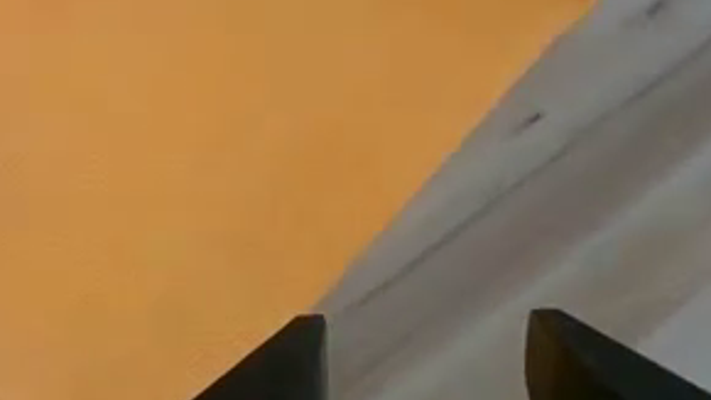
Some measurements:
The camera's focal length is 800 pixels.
How far would I have to move to get from the surface at x=109, y=300 to the orange towel at x=199, y=128 in a straight line (cm)?
6.5 cm
Tell me the distance from the viewpoint to the orange towel at x=199, y=128. [cm]
27.4 cm
Estimate how far from the lens the surface at x=38, y=96 is. [cm]
26.3 cm
distance camera the surface at x=560, y=192
[cm]
30.5 cm
camera to the surface at x=261, y=197 distance pls
[cm]
27.6 cm
Tell me the distance between the camera and the surface at x=109, y=300. [cm]
26.0 cm
